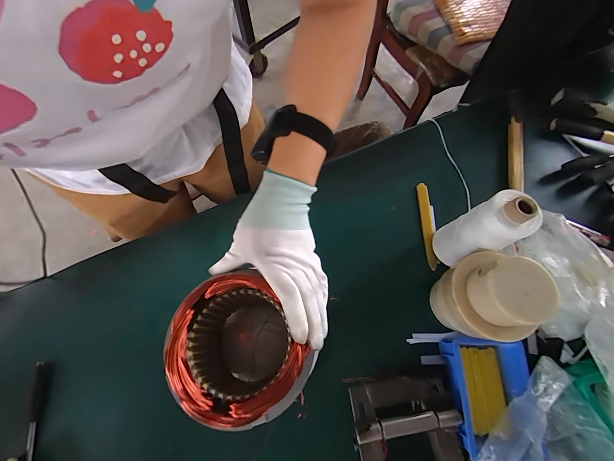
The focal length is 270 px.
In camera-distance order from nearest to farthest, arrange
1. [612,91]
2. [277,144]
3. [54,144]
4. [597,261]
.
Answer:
[54,144] < [277,144] < [597,261] < [612,91]

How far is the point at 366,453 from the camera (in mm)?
368

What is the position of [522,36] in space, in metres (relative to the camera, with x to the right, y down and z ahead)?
(0.567, -0.509, 0.721)

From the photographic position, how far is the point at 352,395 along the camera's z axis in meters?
0.388

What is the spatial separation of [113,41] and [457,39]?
1.237 meters

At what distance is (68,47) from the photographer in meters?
0.157

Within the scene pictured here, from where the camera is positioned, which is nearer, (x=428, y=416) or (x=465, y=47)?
(x=428, y=416)

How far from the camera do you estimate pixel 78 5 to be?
14.4cm

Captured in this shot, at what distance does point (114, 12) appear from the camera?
15.6cm

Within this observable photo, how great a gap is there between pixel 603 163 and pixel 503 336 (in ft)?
1.586

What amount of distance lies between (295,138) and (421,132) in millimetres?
392

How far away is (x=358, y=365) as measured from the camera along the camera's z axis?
1.517 ft

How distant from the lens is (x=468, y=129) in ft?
2.018

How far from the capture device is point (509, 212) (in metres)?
0.343

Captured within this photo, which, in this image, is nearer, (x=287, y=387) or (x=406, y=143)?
(x=287, y=387)

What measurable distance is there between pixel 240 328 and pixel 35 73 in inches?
14.40

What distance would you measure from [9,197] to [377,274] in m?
2.030

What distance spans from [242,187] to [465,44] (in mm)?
1029

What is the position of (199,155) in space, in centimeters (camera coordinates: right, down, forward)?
(-16.0, -11.2, 40.9)

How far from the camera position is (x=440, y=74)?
1042 millimetres

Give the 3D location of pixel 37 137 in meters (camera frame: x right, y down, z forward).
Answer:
(-0.203, -0.070, 0.207)

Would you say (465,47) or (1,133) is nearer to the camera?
(1,133)

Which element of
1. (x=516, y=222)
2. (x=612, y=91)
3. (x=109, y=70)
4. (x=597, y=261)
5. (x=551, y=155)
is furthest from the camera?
(x=612, y=91)
